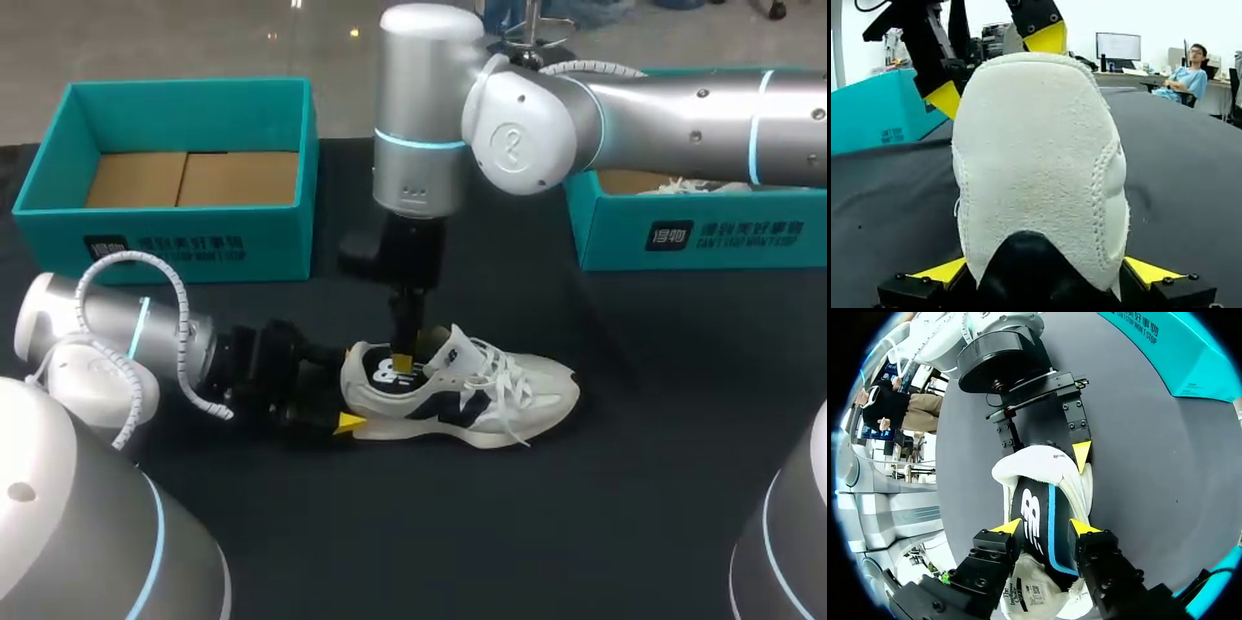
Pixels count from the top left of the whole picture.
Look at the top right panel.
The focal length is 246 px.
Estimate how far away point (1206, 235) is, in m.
0.154
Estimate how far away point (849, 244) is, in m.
0.153
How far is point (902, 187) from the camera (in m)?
0.248
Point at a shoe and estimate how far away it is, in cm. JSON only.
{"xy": [1038, 151], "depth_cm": 7.6}
